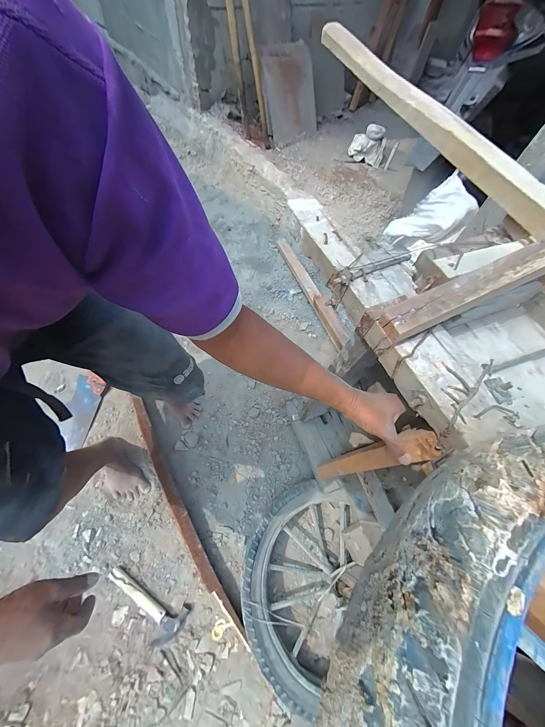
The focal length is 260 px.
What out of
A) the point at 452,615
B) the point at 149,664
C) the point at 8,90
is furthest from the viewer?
the point at 149,664

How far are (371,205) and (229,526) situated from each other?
192.5 cm

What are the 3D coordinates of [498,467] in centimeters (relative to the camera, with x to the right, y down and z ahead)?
(16.7, 7.7, 19.0)

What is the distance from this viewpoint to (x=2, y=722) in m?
0.634

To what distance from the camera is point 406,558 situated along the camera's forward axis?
165 mm

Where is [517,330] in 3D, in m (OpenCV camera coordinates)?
(0.421, -0.057, 0.441)

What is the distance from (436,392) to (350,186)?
6.188 feet

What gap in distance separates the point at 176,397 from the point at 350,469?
43.5 centimetres

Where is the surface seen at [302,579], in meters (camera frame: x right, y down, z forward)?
(0.098, 0.697, 0.830)

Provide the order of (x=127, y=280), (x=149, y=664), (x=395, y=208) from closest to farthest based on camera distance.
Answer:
(x=127, y=280)
(x=149, y=664)
(x=395, y=208)

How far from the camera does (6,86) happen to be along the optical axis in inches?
4.35

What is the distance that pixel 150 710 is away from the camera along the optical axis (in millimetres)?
667

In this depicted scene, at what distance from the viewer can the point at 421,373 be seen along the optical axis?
0.337m

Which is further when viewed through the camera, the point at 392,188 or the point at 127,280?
the point at 392,188

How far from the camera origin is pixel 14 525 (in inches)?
16.17

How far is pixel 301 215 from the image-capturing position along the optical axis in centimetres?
48.8

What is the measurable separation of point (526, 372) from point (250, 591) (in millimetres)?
817

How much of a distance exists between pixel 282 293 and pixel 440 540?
1293mm

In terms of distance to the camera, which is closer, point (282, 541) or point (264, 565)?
point (264, 565)

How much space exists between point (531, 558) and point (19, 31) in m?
0.386

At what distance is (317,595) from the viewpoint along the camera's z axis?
749 millimetres

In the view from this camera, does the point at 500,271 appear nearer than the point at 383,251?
Yes

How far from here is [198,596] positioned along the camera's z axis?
781 millimetres
